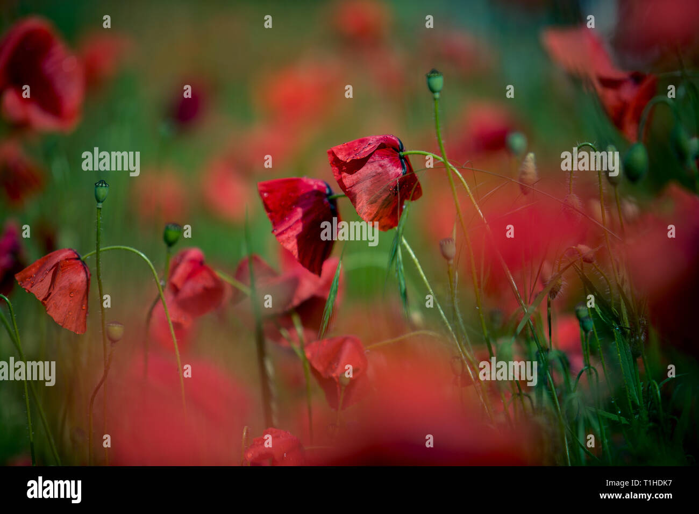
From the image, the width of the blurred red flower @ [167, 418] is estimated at 70 mm.
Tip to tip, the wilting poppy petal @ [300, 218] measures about 47 mm.
